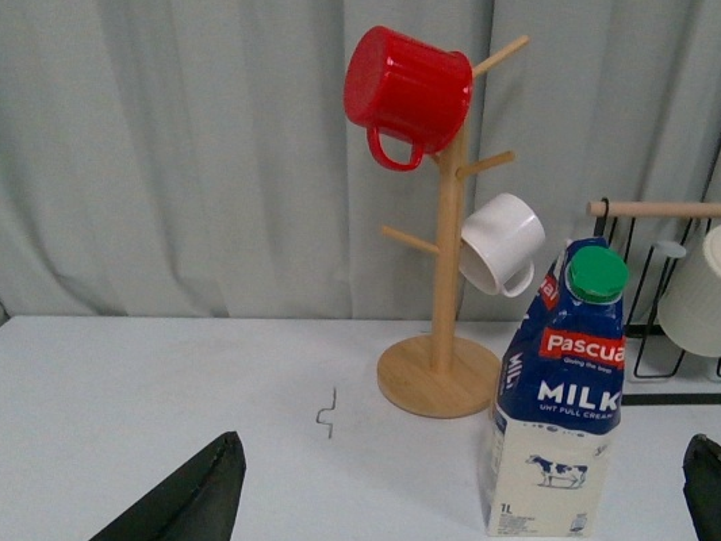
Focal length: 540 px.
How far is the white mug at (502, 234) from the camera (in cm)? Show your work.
Real span ≈ 9.1 cm
Edge pixels: (485, 293), (515, 196)
Apparent span = √((515 − 485)² + (293 − 196)²) = 102 px
Distance = focal length × real span ÷ apparent span = 540 × 9.1 ÷ 102 = 48.2 cm
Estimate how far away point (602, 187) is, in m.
0.541
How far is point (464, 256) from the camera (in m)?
0.493
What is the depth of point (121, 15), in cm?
44.1
